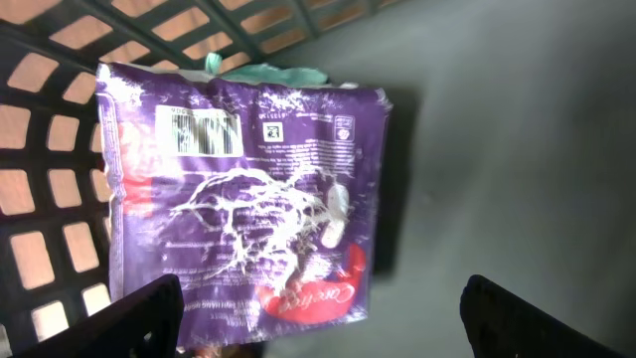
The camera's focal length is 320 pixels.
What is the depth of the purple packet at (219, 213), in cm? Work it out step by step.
Actual span ≈ 11.5 cm
Opposite edges: (111, 203), (374, 228)
Span in the image = √((374 - 111)² + (228 - 203)²) = 264 px
Distance = focal length · actual span / span in the image = 320 · 11.5 / 264 = 13.9 cm
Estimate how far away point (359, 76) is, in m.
0.21
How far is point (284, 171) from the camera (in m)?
0.14
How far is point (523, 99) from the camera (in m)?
0.19
